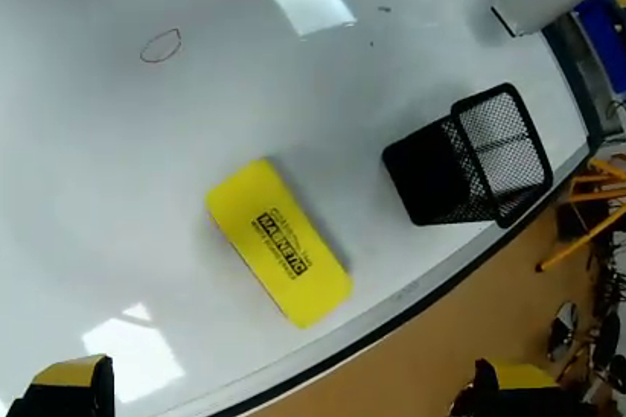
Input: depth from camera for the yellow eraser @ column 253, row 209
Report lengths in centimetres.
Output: 20.1
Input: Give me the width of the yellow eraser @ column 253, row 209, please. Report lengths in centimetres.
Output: 4.7
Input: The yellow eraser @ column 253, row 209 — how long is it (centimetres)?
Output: 10.9
